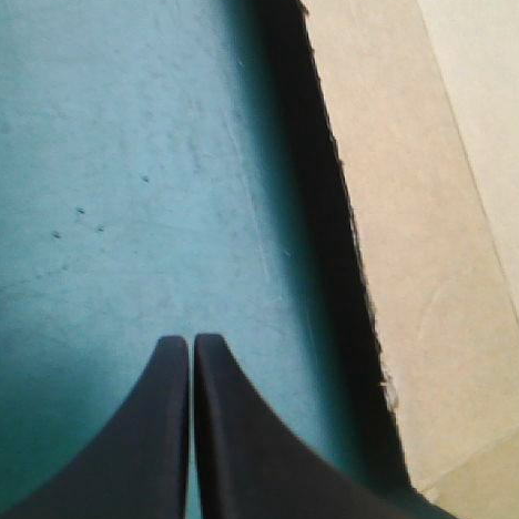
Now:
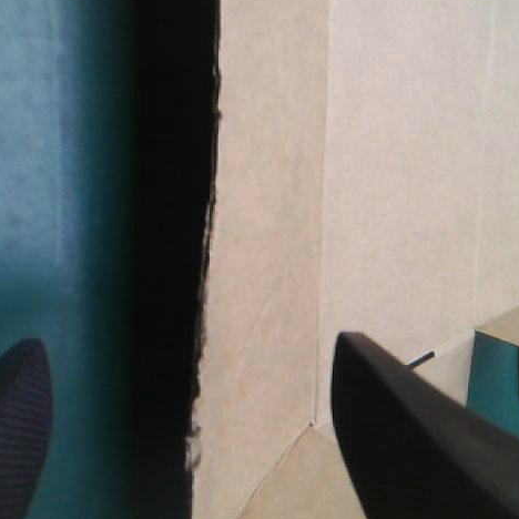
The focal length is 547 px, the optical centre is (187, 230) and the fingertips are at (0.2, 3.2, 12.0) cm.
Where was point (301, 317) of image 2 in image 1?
[488, 311]
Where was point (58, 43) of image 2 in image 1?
[241, 156]
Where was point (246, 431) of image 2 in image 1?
[446, 395]
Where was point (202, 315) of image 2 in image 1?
[367, 293]
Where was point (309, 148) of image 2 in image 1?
[450, 176]
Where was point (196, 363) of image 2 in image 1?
[373, 327]
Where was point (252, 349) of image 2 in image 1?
[430, 327]
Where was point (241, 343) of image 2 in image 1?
[415, 319]
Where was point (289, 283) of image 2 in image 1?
[460, 279]
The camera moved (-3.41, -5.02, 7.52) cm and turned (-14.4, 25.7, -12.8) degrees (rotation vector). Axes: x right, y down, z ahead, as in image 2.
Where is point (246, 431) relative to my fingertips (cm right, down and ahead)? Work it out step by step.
Match in image 1: (446, 395)
Lens distortion: small
Without the rotation = (446, 395) rotated by (14.4, -25.7, 12.8) degrees = (157, 265)
Parallax in y = 265 - 431 = -166 px
Pixels from centre = 265 - 230 = 35 px
Depth = (focal length * move down - pixels from centre * move ahead) / parallax = (547 * (-5.02) - 35 * 7.52) / (-166) = (-2745.94 - 263.2) / (-166) = -3009.14 / (-166) = 18.1 cm
Right of the camera = (x - centre x) * depth / focal length = (246 - 187) * 18.1 / 547 = 2.0 cm
Down from the camera = (y - centre y) * depth / focal length = (431 - 230) * 18.1 / 547 = 6.7 cm
From the fingertips = (right, down, depth) - fingertips = (2.0, 6.7, 18.1) - (0.2, 3.2, 12.0) = (1.8, 3.5, 6.1) cm
Between the fingers? no
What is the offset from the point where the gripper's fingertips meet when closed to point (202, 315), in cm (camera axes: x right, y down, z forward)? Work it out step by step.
Match in image 1: (367, 293)
Lens distortion: small
Without the rotation = (367, 293) rotated by (14.4, -25.7, 12.8) degrees = (114, 164)
Parallax in y = 164 - 315 = -151 px
Pixels from centre = 164 - 230 = -66 px
Depth = (focal length * move down - pixels from centre * move ahead) / parallax = (547 * (-5.02) - (-66) * 7.52) / (-151) = (-2745.94 - (-496.32)) / (-151) = -2249.62 / (-151) = 14.9 cm
Right of the camera = (x - centre x) * depth / focal length = (202 - 187) * 14.9 / 547 = 0.4 cm
Down from the camera = (y - centre y) * depth / focal length = (315 - 230) * 14.9 / 547 = 2.3 cm
From the fingertips = (right, down, depth) - fingertips = (0.4, 2.3, 14.9) - (0.2, 3.2, 12.0) = (0.2, -0.9, 2.9) cm
Between the fingers? no
